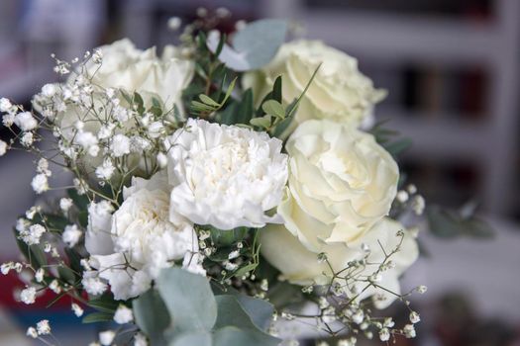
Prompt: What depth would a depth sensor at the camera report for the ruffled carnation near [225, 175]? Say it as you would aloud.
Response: Fifty centimetres.

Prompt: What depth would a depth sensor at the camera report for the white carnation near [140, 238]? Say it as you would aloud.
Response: Fifty centimetres.

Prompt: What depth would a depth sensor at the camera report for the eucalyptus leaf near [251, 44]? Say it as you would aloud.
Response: Sixty-three centimetres.

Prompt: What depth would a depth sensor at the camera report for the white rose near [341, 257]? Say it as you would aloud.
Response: Fifty-five centimetres.

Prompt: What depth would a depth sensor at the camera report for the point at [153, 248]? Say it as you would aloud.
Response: Fifty centimetres.

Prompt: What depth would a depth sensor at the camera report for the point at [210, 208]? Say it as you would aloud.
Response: Forty-nine centimetres.

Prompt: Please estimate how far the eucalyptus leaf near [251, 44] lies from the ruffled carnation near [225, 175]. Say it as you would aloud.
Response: Fifteen centimetres.

